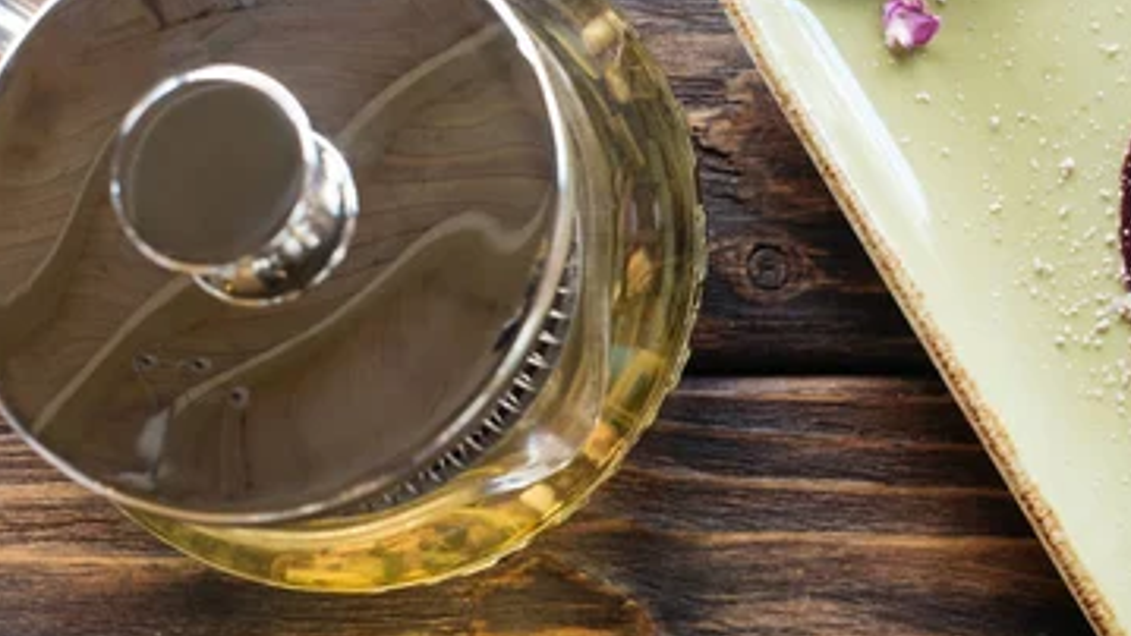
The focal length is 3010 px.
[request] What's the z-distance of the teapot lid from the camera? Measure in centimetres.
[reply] approximately 40.3 centimeters
